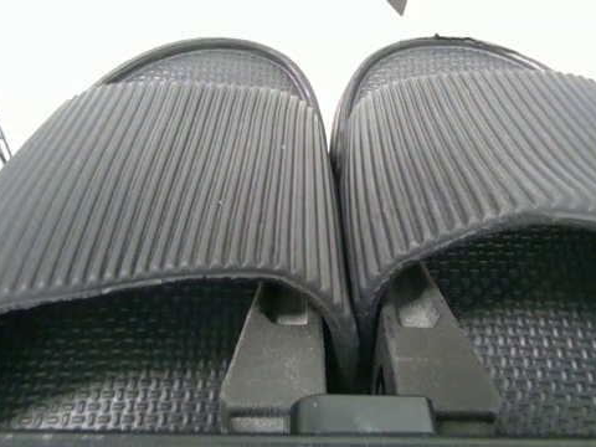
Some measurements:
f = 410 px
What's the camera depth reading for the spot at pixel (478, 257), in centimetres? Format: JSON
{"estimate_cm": 10.0}
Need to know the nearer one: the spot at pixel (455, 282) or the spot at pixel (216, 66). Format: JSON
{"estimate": "spot at pixel (455, 282)"}
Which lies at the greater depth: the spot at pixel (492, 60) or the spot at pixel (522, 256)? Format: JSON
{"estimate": "spot at pixel (492, 60)"}
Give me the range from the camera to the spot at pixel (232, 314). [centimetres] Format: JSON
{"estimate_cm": 9.8}
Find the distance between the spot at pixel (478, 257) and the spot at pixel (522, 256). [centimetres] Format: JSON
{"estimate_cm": 1.1}
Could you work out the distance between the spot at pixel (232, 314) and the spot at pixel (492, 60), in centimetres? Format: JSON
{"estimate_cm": 10.8}
